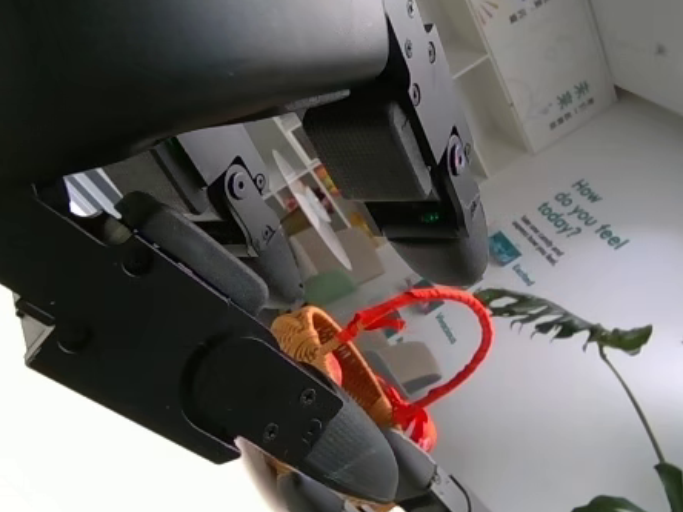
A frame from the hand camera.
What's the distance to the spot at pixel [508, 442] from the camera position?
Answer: Around 116.2in.
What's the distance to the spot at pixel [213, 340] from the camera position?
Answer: Around 3.8in.
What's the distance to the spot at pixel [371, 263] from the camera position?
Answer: Around 166.0in.
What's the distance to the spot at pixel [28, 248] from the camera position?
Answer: Around 3.2in.
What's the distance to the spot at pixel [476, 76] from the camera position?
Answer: Around 165.5in.
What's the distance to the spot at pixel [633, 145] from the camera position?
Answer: Around 150.8in.
